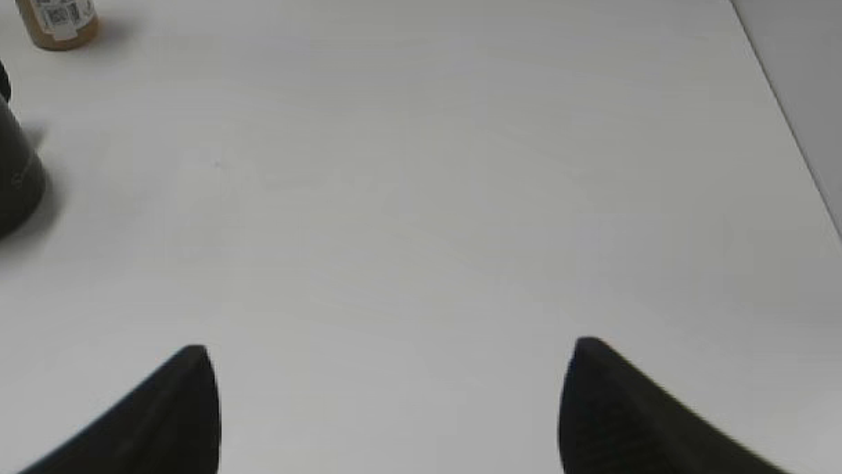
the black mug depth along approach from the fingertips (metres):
0.267
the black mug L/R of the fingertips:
left
